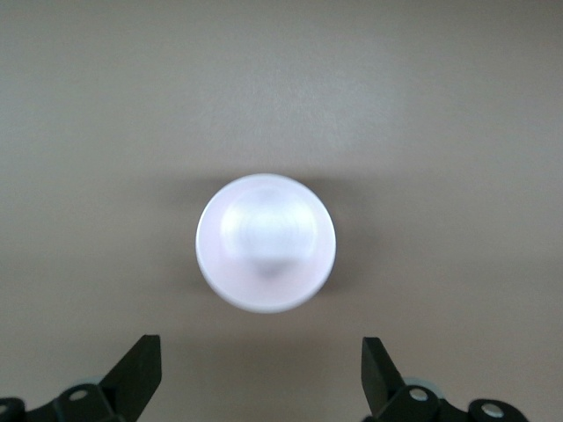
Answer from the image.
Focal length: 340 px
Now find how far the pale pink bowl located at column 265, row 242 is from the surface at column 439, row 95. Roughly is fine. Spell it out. Two hundred ten millimetres
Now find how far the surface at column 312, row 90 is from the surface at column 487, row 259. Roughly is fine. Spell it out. Two hundred forty millimetres
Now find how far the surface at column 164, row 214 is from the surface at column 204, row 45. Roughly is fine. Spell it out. One hundred sixty-three millimetres
